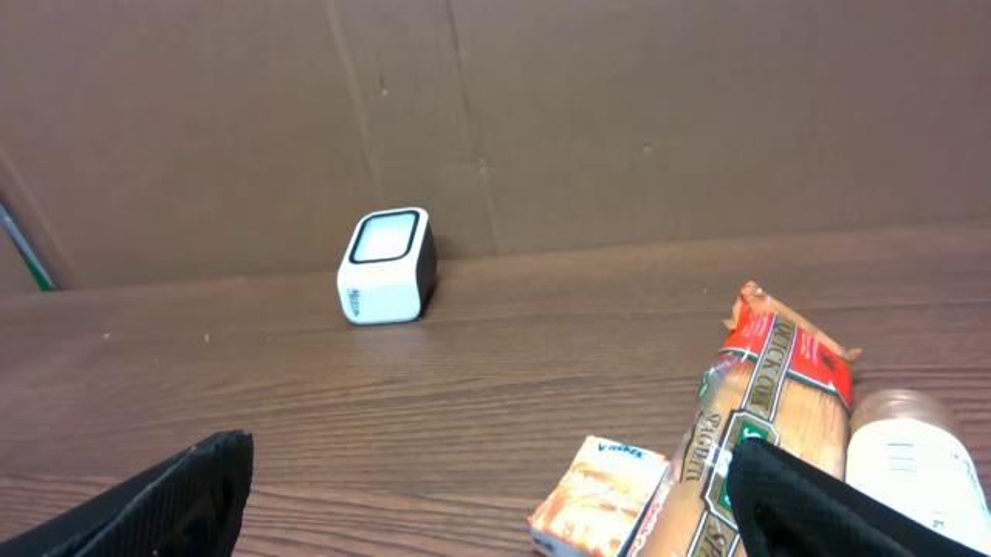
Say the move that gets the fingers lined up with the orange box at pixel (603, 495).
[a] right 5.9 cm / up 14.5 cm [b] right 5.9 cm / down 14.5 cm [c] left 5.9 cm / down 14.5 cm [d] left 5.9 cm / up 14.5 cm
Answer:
b
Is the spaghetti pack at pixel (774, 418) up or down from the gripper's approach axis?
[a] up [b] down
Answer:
b
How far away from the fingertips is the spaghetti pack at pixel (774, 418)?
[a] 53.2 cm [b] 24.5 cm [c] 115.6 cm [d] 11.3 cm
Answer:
b
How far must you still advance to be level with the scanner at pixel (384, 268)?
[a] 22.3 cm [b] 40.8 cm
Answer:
b
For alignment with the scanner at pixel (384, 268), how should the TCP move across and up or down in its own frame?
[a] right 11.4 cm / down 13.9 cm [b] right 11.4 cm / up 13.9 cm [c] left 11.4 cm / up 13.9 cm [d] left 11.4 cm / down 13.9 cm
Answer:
d
